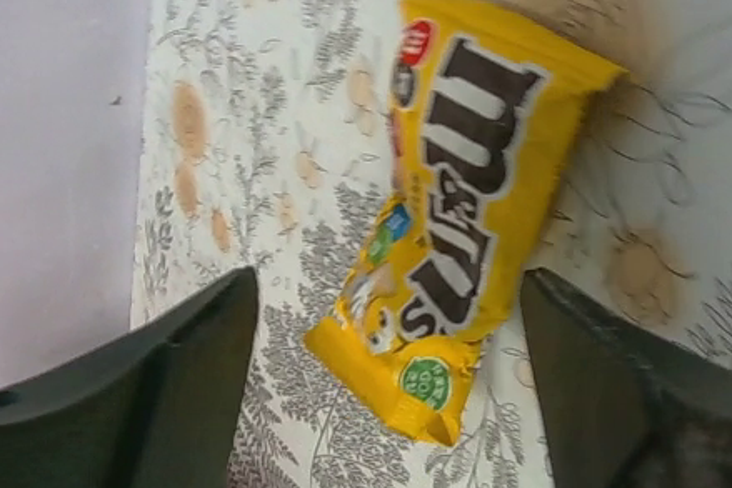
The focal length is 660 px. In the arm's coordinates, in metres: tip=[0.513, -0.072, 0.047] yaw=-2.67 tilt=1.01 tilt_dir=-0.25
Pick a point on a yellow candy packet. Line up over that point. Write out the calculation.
Yellow candy packet: pixel (492, 89)
Going straight down, the gripper lands at: (456, 263)
Gap right in the picture ≈ 0.014 m
Gap up in the picture ≈ 0.045 m
Picture right, in the arm's axes = (cos(yaw), sin(yaw)) = (cos(-2.67), sin(-2.67)) = (-0.891, -0.454)
Picture up, in the arm's axes = (-sin(yaw), cos(yaw)) = (0.454, -0.891)
Move = gap right × picture right + gap up × picture up = 0.014 × (-0.891, -0.454) + 0.045 × (0.454, -0.891) = (0.008, -0.046) m
Goal = tip + move = (0.513, -0.072) + (0.008, -0.046) = (0.521, -0.118) m
Length of the move = √(0.008² + (-0.046)²) = 0.047 m
Already lined up (within 0.02 m)? 0.047 ≥ 0.02, so no
